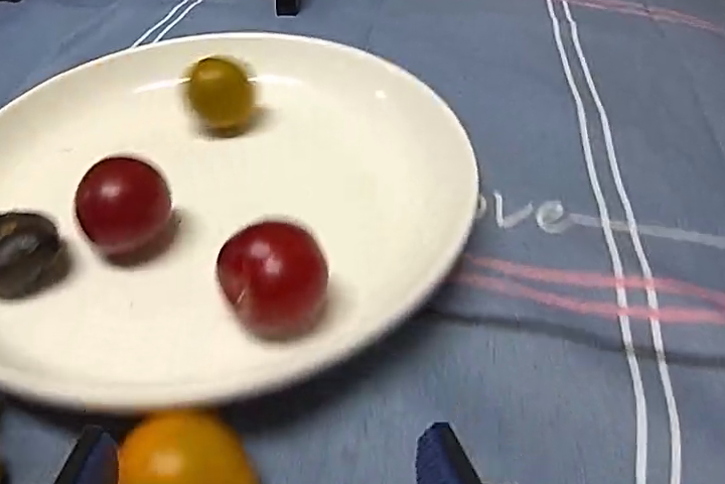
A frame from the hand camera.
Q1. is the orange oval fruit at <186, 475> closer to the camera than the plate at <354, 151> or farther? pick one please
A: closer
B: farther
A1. A: closer

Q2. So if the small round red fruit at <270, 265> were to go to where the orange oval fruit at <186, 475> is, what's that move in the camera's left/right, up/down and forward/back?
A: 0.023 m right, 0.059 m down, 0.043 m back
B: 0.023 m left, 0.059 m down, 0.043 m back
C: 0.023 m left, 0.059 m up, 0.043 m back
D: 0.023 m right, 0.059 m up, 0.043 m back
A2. B: 0.023 m left, 0.059 m down, 0.043 m back

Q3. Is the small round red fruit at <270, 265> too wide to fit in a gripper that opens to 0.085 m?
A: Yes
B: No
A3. B: No

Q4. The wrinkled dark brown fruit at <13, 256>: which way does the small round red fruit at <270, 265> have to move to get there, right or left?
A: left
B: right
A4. A: left

